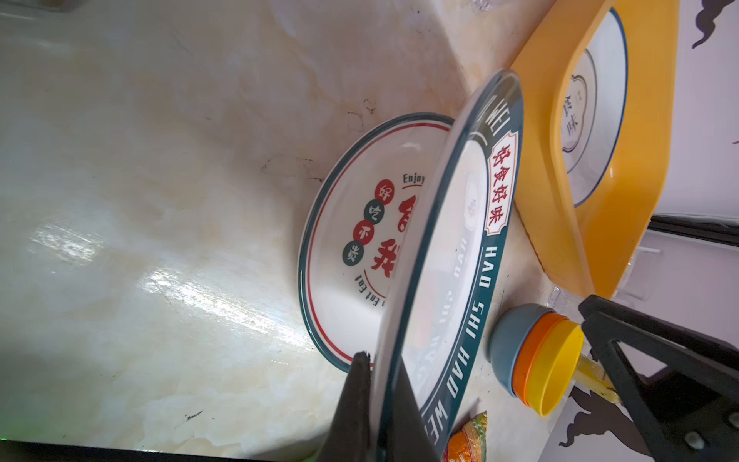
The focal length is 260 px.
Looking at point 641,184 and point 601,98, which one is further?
point 641,184

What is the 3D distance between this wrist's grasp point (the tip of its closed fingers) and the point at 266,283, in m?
0.101

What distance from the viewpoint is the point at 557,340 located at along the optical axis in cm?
28.7

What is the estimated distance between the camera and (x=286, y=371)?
19.1 cm

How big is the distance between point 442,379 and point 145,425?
18.0 centimetres

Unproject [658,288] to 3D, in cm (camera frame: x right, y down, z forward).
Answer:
(75.8, 16.8, 68.3)

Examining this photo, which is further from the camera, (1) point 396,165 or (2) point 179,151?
(1) point 396,165

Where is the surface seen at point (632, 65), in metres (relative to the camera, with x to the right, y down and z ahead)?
(0.322, -0.179, 0.318)

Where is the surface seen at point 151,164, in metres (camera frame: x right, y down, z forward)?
(-0.108, -0.025, 0.125)

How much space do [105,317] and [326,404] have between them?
164 mm

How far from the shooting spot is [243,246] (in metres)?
0.156

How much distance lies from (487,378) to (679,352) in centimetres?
27.3

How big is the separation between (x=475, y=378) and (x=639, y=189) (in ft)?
1.236

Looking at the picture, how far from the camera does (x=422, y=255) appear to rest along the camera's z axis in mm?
68

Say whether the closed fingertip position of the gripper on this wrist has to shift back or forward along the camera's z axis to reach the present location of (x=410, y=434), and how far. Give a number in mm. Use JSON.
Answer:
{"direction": "back", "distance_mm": 35}

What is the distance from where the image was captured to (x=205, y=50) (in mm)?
127

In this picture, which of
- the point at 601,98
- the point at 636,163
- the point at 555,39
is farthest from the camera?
the point at 636,163

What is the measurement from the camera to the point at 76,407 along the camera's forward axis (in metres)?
0.130

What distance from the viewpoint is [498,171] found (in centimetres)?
16.6

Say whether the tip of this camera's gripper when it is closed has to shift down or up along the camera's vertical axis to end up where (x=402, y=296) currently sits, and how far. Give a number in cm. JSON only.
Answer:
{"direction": "up", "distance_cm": 3.2}

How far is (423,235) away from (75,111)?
152mm

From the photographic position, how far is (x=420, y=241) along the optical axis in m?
0.068

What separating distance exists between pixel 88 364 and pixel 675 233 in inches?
45.14

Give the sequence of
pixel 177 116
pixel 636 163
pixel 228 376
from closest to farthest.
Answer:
pixel 177 116 < pixel 228 376 < pixel 636 163

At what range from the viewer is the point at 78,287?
121mm

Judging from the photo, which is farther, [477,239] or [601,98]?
[601,98]

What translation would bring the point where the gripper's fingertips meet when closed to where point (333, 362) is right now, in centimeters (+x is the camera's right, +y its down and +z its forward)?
(-2.9, 5.0, 10.2)
